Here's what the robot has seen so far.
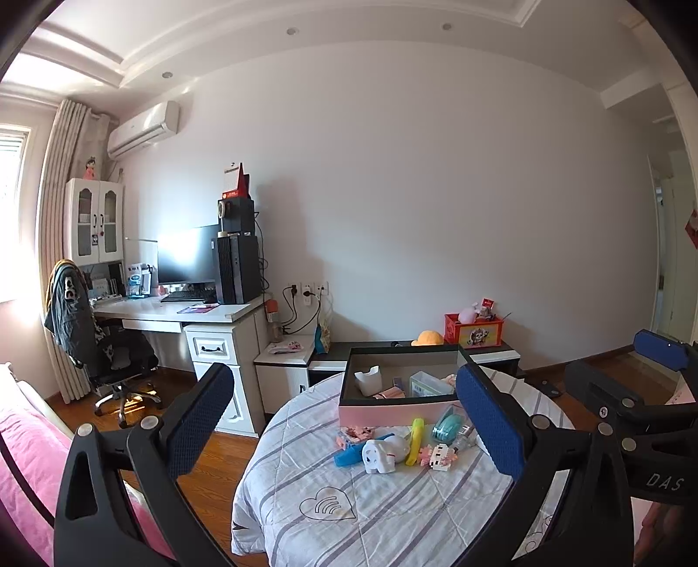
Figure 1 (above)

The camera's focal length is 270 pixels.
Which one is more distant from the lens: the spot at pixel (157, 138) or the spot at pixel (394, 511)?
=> The spot at pixel (157, 138).
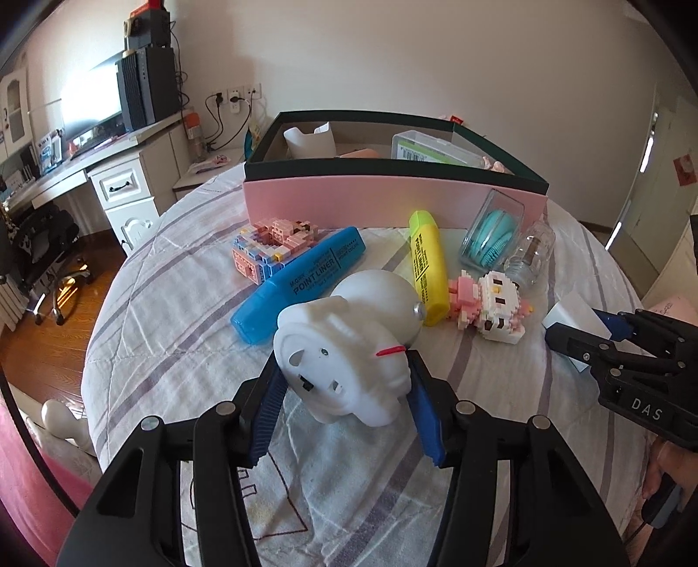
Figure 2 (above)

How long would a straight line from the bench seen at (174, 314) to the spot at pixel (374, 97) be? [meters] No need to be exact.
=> That's roughly 1.4 m.
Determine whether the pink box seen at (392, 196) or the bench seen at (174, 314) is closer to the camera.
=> The closer one is the bench.
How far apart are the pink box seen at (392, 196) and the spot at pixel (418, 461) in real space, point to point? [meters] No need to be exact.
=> 0.2 m
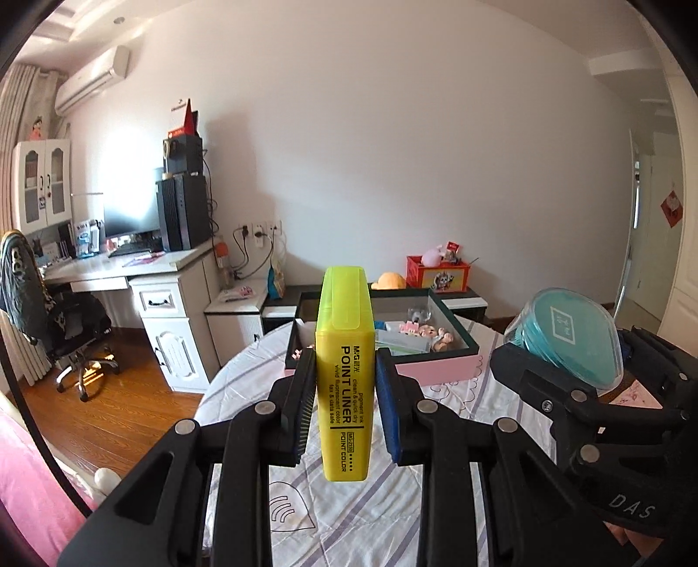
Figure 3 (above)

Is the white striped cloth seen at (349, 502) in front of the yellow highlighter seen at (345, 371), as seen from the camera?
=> no
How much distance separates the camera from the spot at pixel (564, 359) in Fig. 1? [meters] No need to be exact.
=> Estimated at 1.6 m.
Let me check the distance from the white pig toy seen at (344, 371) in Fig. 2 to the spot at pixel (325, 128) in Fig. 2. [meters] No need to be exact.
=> approx 0.3 m
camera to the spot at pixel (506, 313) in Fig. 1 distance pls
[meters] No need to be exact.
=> I'd estimate 1.6 m.
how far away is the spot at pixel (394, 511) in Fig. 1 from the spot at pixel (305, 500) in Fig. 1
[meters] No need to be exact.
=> They're about 0.1 m apart.
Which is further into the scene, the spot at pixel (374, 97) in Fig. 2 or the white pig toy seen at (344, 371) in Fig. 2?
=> The spot at pixel (374, 97) in Fig. 2 is further away.
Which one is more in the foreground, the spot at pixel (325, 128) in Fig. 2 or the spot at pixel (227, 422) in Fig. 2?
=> It's the spot at pixel (227, 422) in Fig. 2.
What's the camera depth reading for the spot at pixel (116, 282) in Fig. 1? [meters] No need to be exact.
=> Roughly 1.8 m.
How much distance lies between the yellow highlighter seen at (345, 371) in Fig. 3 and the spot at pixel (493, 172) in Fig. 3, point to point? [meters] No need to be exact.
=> 1.8 m
